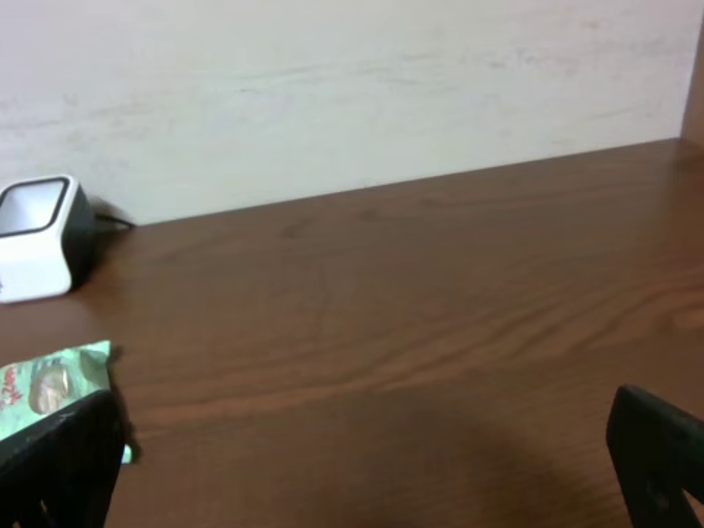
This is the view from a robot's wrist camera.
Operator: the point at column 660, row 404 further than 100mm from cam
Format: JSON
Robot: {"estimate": false}
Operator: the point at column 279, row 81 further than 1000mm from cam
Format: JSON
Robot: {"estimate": false}
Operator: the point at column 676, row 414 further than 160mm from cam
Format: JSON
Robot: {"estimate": false}
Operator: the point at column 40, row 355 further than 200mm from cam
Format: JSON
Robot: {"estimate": true}
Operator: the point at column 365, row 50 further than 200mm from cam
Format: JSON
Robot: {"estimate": true}
